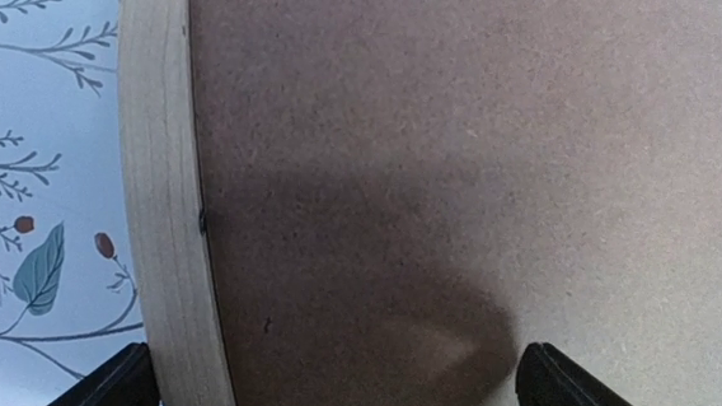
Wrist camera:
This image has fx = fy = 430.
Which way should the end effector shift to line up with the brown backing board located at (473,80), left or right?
right
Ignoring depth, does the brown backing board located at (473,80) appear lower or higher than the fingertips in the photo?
higher
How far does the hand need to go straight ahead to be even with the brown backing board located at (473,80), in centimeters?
4.5
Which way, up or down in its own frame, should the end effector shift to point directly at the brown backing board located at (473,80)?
up
